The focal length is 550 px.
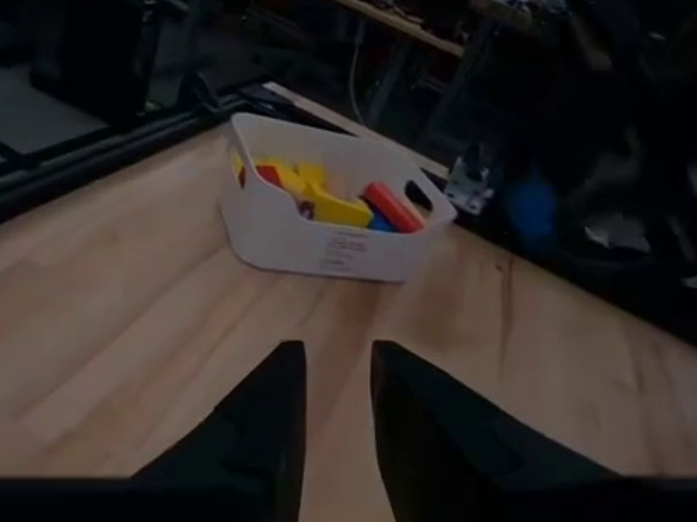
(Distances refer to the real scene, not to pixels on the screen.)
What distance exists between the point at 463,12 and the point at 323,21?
46.80 inches

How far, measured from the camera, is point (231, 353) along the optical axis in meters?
0.373

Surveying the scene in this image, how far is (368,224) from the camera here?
508 mm

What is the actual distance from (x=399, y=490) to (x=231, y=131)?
43.9 centimetres

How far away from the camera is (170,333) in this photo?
0.364 m

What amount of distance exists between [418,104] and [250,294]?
3069 mm

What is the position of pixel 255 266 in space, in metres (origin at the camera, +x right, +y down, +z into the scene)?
(-0.080, 0.005, 0.463)

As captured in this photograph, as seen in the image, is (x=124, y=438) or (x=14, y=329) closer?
(x=124, y=438)

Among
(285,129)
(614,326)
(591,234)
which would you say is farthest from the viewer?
(591,234)

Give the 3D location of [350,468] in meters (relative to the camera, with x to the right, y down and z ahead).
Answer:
(0.000, 0.128, 0.336)

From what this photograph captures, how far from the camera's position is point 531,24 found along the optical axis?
2.486 meters

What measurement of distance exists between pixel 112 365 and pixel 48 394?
0.042m

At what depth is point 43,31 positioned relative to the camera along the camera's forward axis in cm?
236.9

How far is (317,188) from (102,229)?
0.610ft

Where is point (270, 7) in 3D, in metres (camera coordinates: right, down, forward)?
(-0.527, -1.691, 3.651)

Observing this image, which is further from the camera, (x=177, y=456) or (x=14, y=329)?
(x=14, y=329)

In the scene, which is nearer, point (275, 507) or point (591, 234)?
point (275, 507)

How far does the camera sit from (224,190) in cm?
50.4

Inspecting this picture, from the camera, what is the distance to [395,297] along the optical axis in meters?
0.514

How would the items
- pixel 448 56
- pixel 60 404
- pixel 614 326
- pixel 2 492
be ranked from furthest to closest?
1. pixel 448 56
2. pixel 614 326
3. pixel 60 404
4. pixel 2 492

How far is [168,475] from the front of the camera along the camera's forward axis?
56 millimetres

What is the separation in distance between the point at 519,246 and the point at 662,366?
200mm

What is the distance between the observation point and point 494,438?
2.68 inches
